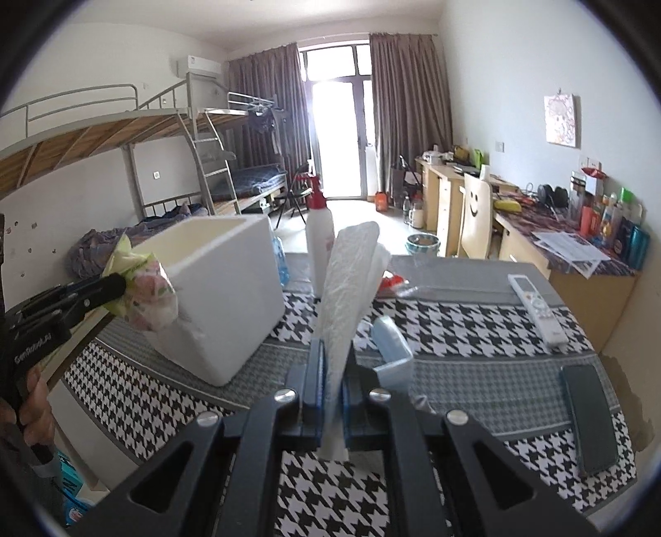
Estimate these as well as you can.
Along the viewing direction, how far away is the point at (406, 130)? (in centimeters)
Roughly 304.1 centimeters from the viewpoint.
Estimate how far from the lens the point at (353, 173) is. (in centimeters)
I'd say 372.6 centimeters.
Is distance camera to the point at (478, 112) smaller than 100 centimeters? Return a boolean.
false
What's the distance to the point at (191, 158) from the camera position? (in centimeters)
Roughly 276.8 centimeters.
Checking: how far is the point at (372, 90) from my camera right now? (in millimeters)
2824 millimeters, roughly.
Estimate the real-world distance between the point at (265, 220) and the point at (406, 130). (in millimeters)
Around 3614 millimeters.
